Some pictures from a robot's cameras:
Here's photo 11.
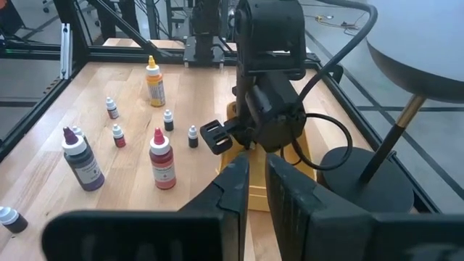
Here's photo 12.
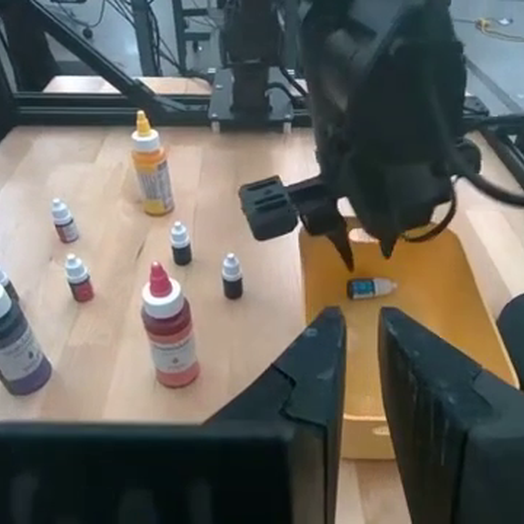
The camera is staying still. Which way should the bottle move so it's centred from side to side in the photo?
right

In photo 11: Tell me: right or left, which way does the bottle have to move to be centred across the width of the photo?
right

